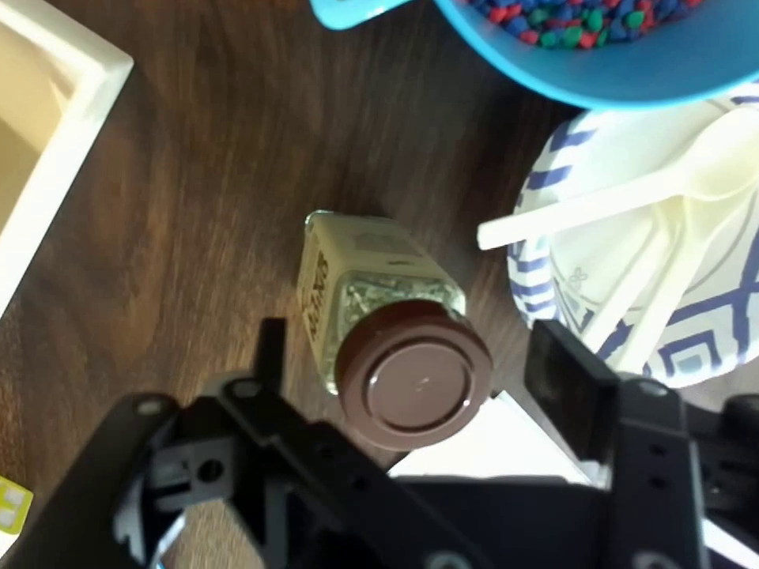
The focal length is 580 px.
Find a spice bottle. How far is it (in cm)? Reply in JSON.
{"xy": [403, 362], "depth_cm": 16.0}
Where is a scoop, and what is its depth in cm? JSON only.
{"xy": [719, 167], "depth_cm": 25.1}
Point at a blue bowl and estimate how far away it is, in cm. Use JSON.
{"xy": [702, 54], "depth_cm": 19.4}
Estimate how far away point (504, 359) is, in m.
0.298
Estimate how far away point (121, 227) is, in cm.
24.4
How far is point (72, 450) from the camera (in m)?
0.285
